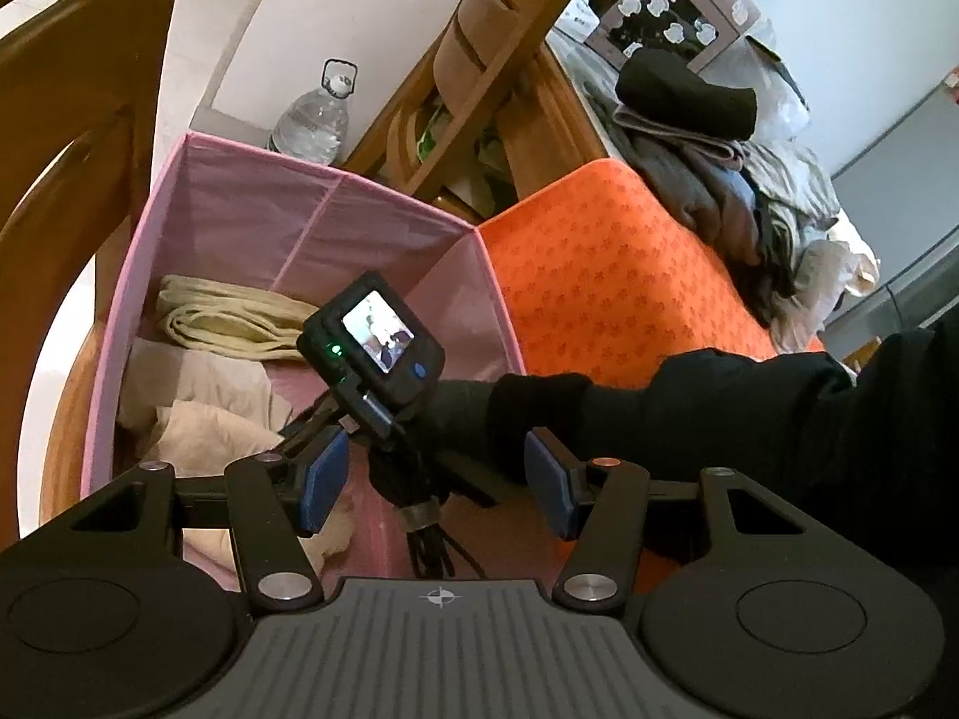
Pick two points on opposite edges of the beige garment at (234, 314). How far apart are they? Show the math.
True size ~ 6.7 cm
Edges: (226, 356), (240, 286)
Apparent size = sqrt((240 - 226)**2 + (356 - 286)**2) = 71 px
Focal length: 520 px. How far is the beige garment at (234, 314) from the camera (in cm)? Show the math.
Depth = focal length * true size / apparent size = 520 * 6.7 / 71 = 49.1 cm
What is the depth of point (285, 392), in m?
0.502
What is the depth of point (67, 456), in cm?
34.0
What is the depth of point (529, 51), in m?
0.641
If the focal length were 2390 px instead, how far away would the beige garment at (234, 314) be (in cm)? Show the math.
Depth = focal length * true size / apparent size = 2390 * 6.7 / 71 = 225.5 cm
